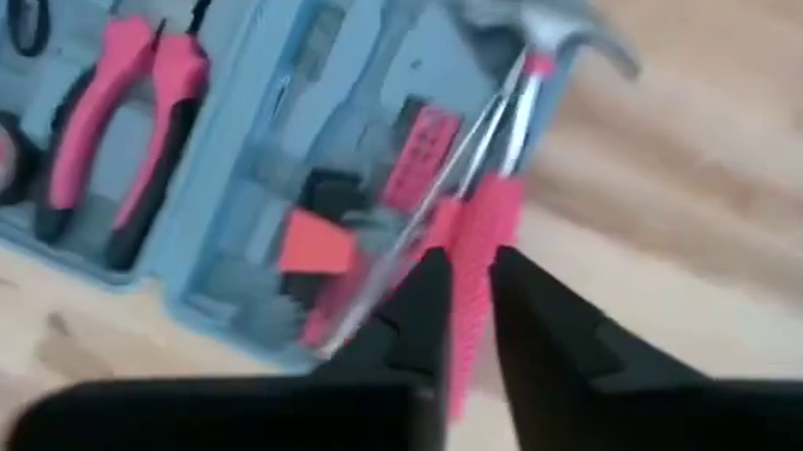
**If the pliers located at (x=82, y=127) slid into the hammer located at (x=521, y=130), which way would the hammer located at (x=521, y=130) get knocked from the camera's view, right or left?**
right

**Suppose the image is rotated so its right edge becomes the top edge. Would the pliers located at (x=82, y=127) be above or below the hammer located at (x=521, y=130)?**
below

